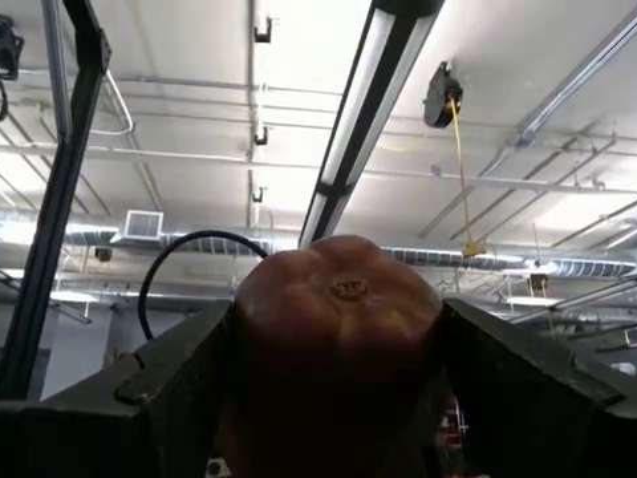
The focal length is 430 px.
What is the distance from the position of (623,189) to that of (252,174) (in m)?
3.00

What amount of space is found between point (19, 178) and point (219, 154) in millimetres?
1720

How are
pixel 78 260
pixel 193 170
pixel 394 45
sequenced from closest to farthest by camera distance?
pixel 394 45 → pixel 193 170 → pixel 78 260

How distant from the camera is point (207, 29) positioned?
222.5 centimetres

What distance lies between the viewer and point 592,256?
4341mm

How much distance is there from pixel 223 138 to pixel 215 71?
24.90 inches

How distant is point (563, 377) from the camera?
6.6 centimetres

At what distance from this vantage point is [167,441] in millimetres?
64

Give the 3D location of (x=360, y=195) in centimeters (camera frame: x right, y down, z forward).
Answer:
(35.1, -36.9, 368.0)

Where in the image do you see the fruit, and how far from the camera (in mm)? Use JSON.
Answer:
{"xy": [339, 331], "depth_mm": 88}

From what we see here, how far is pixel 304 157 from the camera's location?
3239 millimetres

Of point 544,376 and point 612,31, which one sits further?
point 612,31

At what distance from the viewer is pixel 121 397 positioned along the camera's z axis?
0.06 meters

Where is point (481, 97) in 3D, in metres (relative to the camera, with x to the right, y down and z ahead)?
(0.987, -0.863, 2.653)

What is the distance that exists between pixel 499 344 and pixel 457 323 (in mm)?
16

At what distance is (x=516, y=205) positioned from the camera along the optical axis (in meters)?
3.83

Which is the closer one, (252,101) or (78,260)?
(252,101)

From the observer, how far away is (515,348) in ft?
0.25
